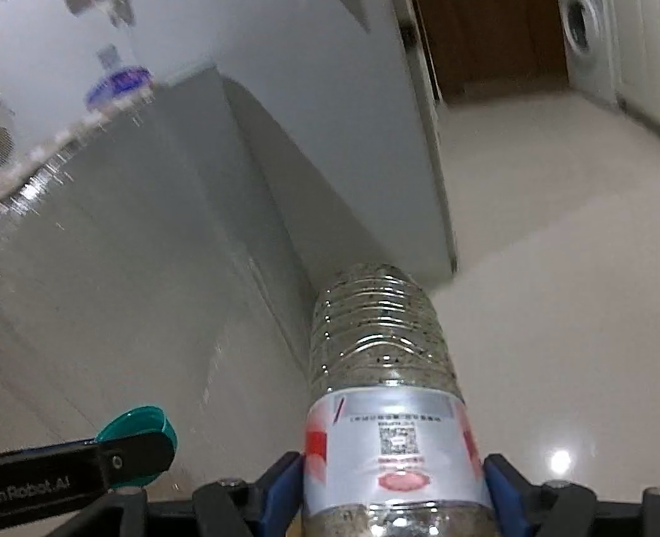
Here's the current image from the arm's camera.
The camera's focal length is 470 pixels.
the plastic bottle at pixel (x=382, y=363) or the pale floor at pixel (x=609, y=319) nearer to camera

the plastic bottle

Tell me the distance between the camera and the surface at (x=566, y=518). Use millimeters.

The surface at (x=566, y=518) sits about 69 mm away.

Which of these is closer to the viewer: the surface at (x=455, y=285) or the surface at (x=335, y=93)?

The surface at (x=335, y=93), I think.

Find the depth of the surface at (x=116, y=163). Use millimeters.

Roughly 556 mm from the viewpoint.

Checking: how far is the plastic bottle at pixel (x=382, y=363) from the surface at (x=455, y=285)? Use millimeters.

They're about 1174 mm apart.

